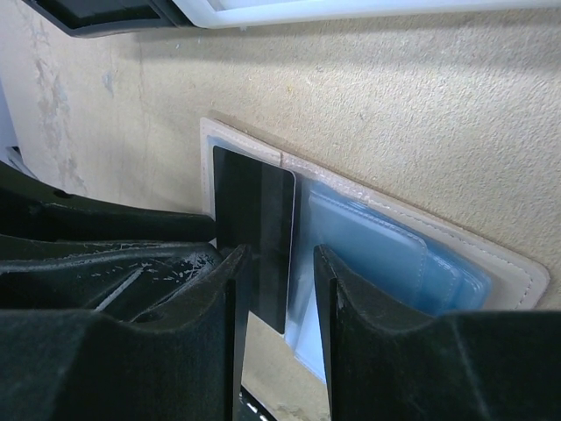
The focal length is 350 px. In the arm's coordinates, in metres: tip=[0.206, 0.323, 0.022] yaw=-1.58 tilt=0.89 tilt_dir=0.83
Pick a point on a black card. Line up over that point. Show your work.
Black card: pixel (254, 190)
Spot straight below the gripper: (293, 246)
Gap right in the picture ≈ -0.022 m
Gap up in the picture ≈ 0.023 m
Picture right, in the arm's axes = (cos(yaw), sin(yaw)) = (cos(-1.58), sin(-1.58)) = (-0.009, -1.000)
Picture up, in the arm's axes = (-sin(yaw), cos(yaw)) = (1.000, -0.009)
Move = gap right × picture right + gap up × picture up = -0.022 × (-0.009, -1.000) + 0.023 × (1.000, -0.009) = (0.023, 0.022) m
New position = tip + move = (0.206, 0.323) + (0.023, 0.022) = (0.229, 0.345) m
Distance to move = √(0.023² + 0.022²) = 0.032 m
Lined up already (within 0.02 m)? 0.032 ≥ 0.02, so no
